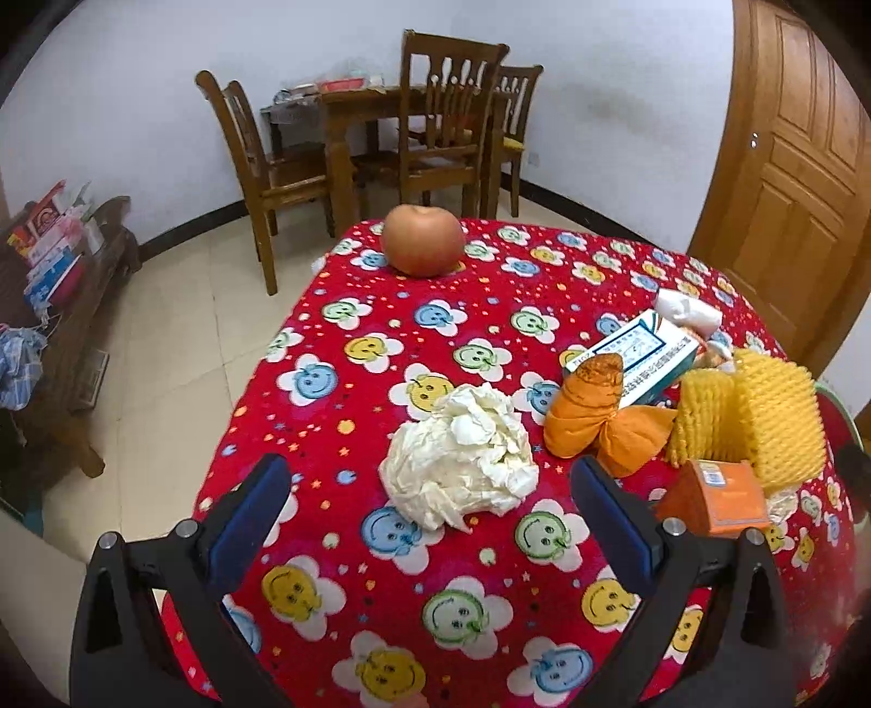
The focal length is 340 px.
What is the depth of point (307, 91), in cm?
123.2
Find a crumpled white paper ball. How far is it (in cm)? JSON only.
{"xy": [463, 452], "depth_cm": 13.0}
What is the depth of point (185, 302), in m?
1.256
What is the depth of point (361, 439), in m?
0.177
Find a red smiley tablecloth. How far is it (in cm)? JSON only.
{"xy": [414, 349], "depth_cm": 22.6}
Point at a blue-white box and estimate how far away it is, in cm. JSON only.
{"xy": [643, 354], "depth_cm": 18.0}
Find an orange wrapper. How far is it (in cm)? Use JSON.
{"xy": [594, 420], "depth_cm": 15.3}
